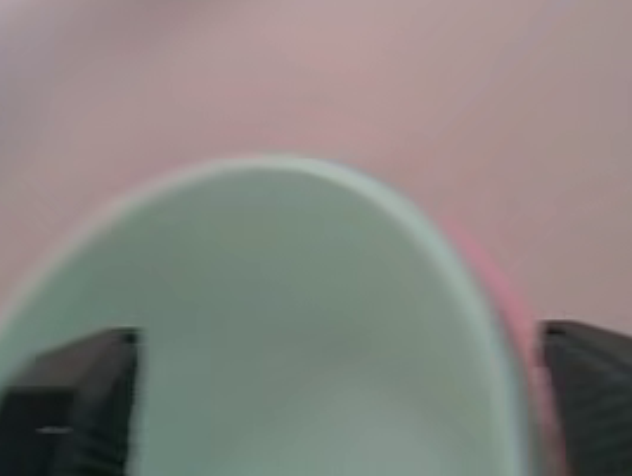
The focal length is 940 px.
Distance of the spot at [93, 121] from the lens? Answer: 298 mm
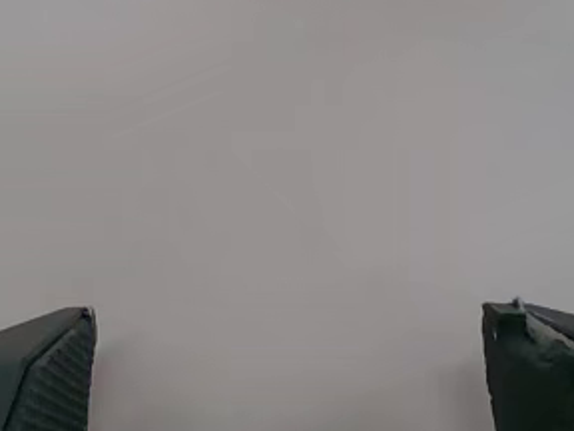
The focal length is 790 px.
Distance of the spot at [252, 430] from the lens? Answer: 105 mm
